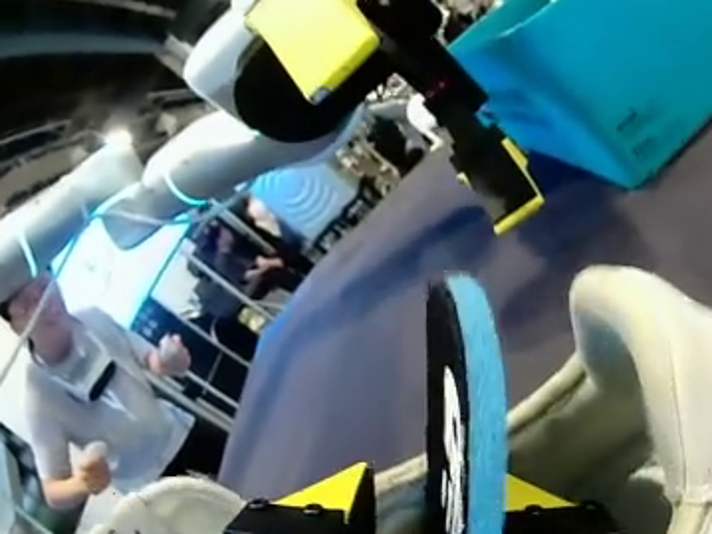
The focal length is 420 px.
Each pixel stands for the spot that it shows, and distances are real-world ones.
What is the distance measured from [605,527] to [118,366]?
1424 mm

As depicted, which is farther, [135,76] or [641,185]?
[135,76]

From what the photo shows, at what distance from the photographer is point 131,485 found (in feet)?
3.683

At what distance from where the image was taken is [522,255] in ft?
1.022

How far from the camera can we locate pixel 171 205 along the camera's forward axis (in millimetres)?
524

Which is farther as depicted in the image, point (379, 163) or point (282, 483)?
point (379, 163)

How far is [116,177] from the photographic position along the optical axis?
0.559 m

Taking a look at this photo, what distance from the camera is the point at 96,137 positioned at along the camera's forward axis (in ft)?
19.496

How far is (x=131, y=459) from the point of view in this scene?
1.122 m

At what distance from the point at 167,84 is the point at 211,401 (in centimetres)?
581.0

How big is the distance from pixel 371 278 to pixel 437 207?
13.1cm

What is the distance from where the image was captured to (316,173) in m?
3.232

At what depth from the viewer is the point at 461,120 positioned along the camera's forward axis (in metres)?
0.182

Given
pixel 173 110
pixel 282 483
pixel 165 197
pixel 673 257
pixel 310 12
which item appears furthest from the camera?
pixel 173 110

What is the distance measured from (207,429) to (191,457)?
14.4cm

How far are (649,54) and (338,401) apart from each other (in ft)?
1.341

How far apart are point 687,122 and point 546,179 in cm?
15.6

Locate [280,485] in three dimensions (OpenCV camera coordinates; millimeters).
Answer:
(-87, 225, 393)

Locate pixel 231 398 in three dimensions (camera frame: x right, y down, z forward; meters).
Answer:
(-0.919, 0.903, 2.800)

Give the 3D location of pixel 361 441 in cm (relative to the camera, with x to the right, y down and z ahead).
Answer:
(0.2, 14.3, 32.3)

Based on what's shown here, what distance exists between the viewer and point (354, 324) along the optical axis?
516 millimetres

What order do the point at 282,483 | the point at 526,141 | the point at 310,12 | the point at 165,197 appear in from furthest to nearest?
1. the point at 165,197
2. the point at 526,141
3. the point at 282,483
4. the point at 310,12
